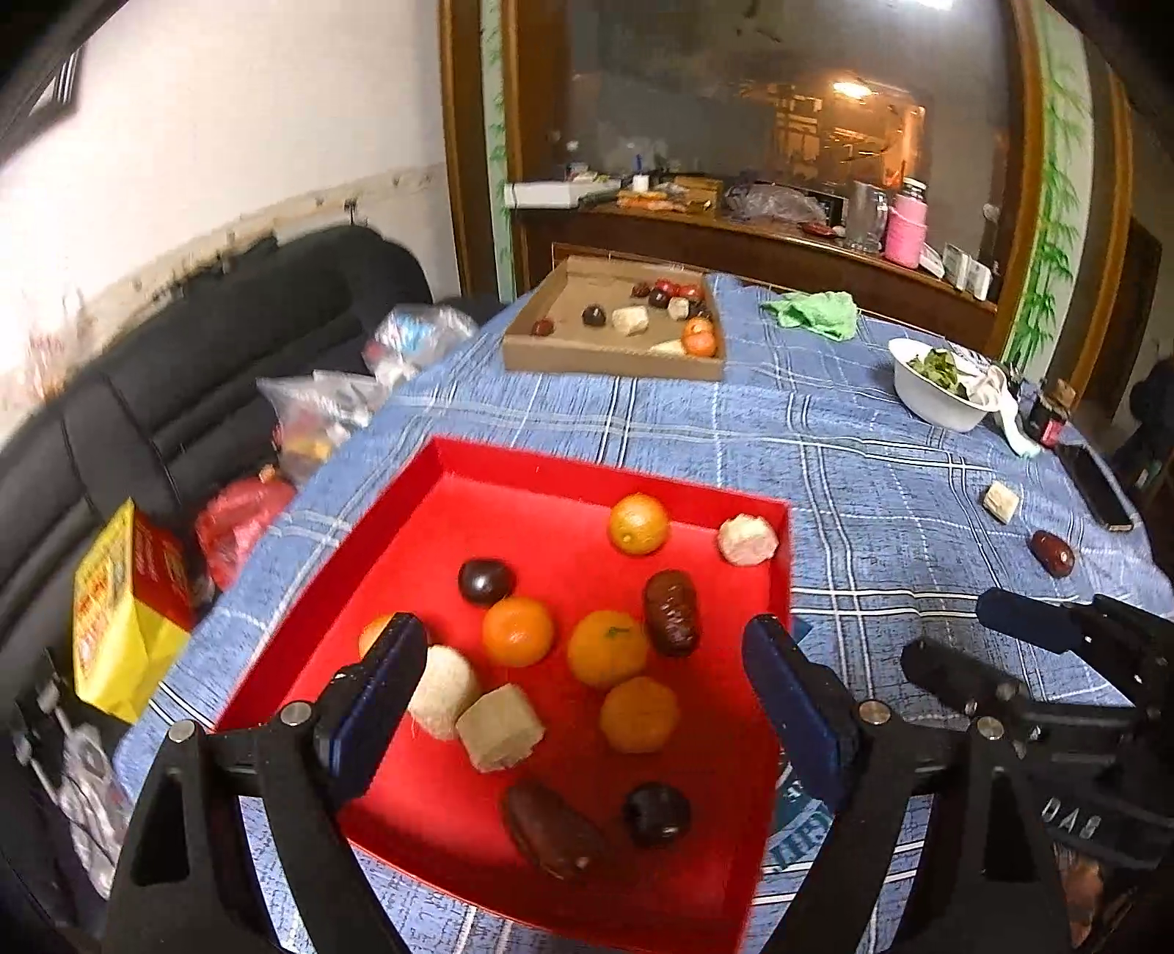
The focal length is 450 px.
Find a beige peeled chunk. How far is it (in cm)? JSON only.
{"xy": [499, 730], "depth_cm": 15.6}
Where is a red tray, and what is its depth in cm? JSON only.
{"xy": [536, 511], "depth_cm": 28.5}
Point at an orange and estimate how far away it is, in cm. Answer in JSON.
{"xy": [637, 717], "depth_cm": 16.5}
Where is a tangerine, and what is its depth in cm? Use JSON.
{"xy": [515, 627], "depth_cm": 19.6}
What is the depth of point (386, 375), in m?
0.890
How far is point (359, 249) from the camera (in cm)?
96.4
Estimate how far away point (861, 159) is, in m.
0.665
